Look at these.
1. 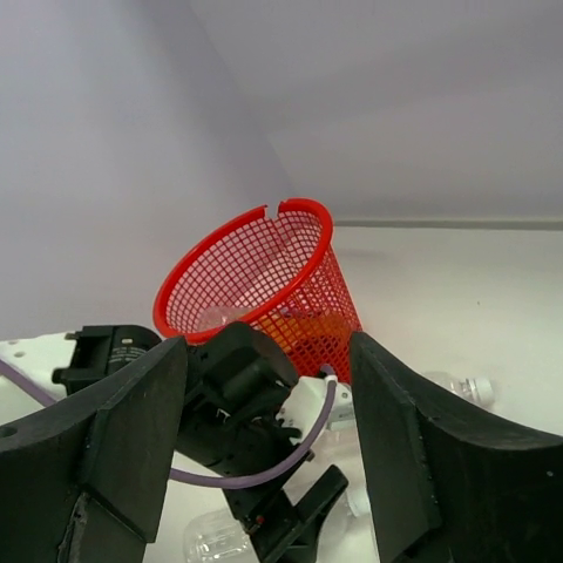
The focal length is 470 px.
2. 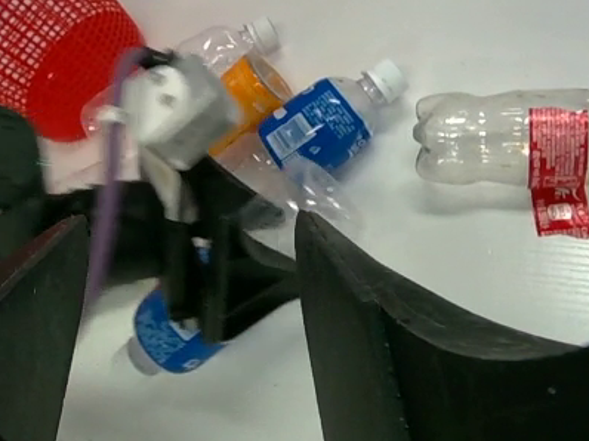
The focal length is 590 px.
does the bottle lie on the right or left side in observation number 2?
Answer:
Right
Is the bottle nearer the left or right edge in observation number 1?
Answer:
Right
